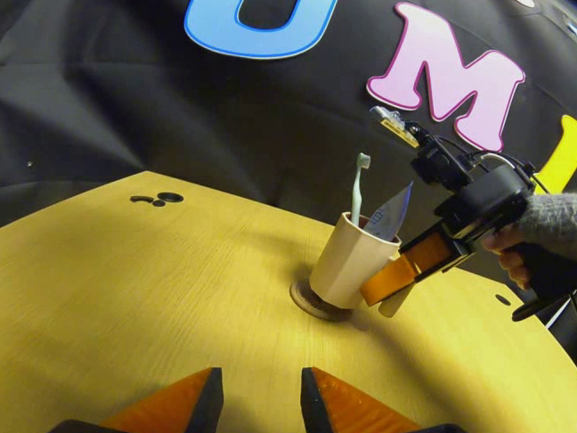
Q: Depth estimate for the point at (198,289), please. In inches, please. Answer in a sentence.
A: From the lens, the point at (198,289) is about 11.8 inches away.
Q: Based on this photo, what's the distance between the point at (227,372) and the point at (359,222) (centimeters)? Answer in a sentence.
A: The vector from the point at (227,372) to the point at (359,222) has a length of 24.2 centimeters.
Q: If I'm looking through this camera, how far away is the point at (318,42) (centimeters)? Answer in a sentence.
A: The range from the camera to the point at (318,42) is 45.7 centimeters.
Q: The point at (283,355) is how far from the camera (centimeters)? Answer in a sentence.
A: The distance between the lens and the point at (283,355) is 24.0 centimeters.
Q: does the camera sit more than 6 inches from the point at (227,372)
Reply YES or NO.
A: YES.
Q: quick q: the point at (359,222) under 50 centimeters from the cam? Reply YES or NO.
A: YES.
